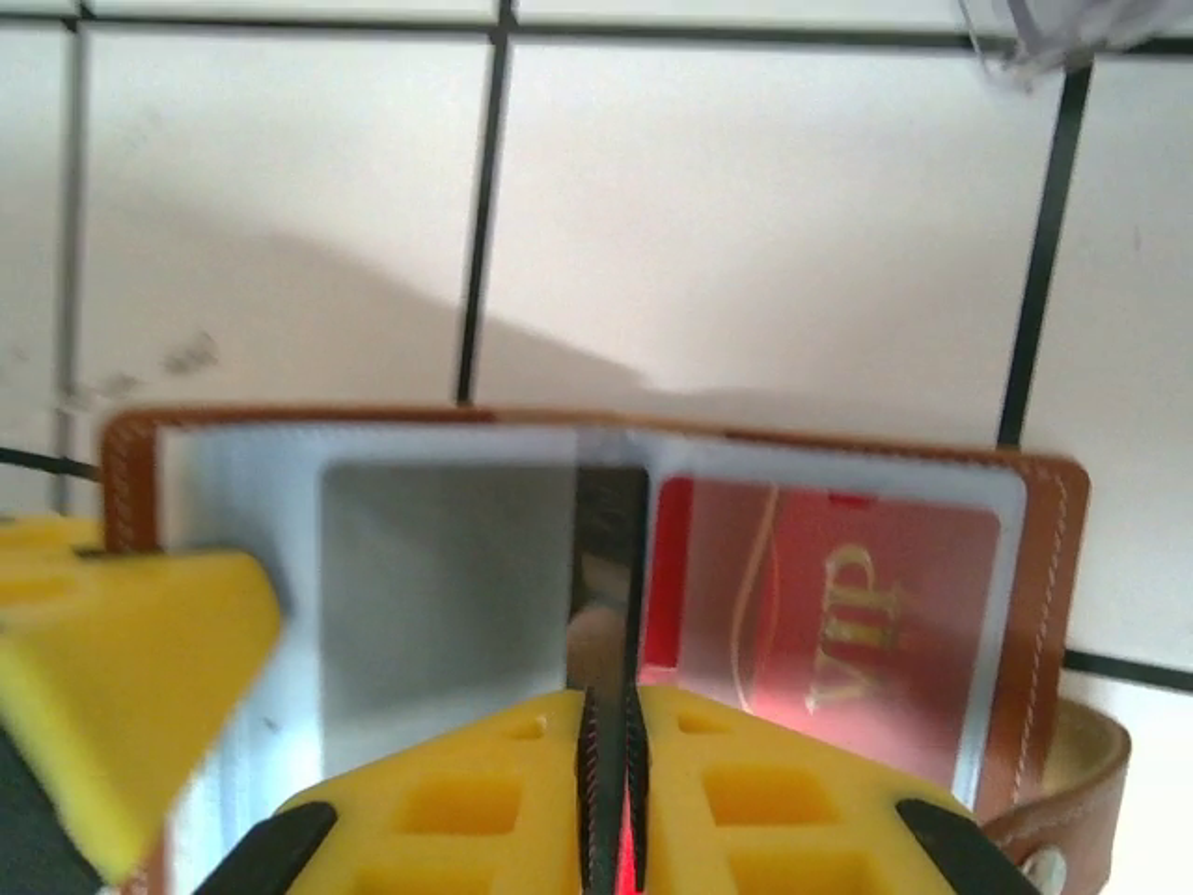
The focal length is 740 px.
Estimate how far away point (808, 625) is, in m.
0.12
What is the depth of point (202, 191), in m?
0.16
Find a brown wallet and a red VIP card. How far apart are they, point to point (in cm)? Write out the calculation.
Brown wallet: at (1054, 769), depth ≈ 12.1 cm
Red VIP card: at (822, 610), depth ≈ 12.2 cm
Difference in the image plane ≈ 4.6 cm
Depth difference = 12.2 - 12.1 = 0.1 cm
Total distance = √(difference in the image plane² + depth difference²) = √(4.6² + 0.1²) = 4.6 cm
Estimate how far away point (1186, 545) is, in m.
0.12
